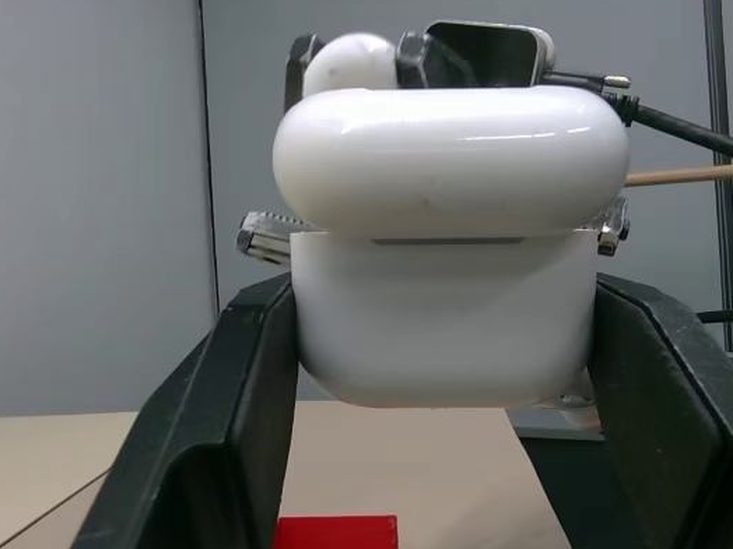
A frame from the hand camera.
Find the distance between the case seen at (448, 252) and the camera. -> It's roughly 83 millimeters from the lens.
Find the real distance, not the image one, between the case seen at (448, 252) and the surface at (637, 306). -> My estimate is 28 millimeters.
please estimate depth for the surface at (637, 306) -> Depth: 76 millimeters.
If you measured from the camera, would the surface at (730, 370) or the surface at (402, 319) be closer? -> The surface at (730, 370), by the look of it.
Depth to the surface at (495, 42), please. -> The surface at (495, 42) sits about 171 millimeters away.
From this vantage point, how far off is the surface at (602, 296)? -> 84 millimeters.
